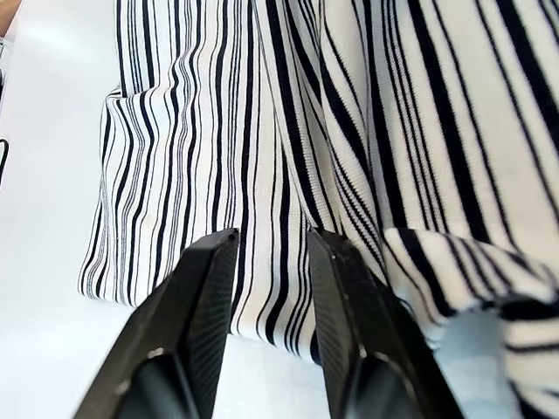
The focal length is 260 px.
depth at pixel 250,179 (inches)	5.1
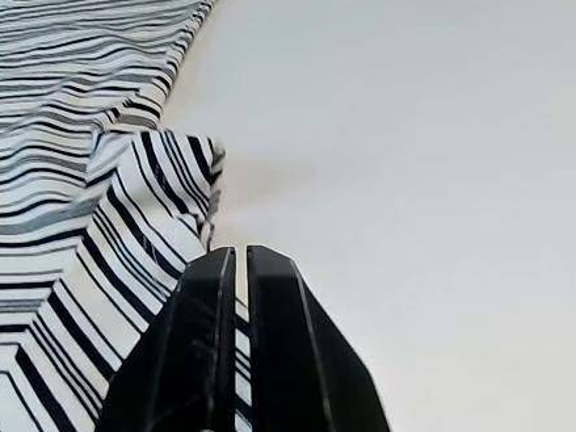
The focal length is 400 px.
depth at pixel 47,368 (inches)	4.7
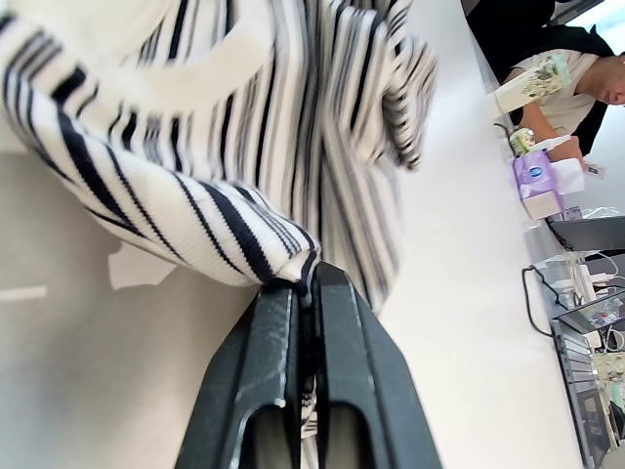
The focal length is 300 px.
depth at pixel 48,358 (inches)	3.2
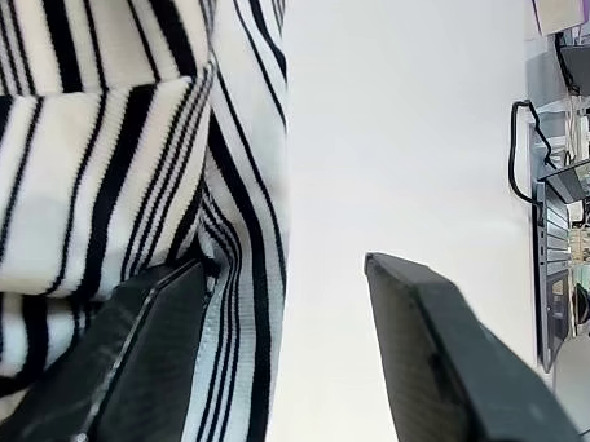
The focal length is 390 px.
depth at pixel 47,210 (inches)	2.7
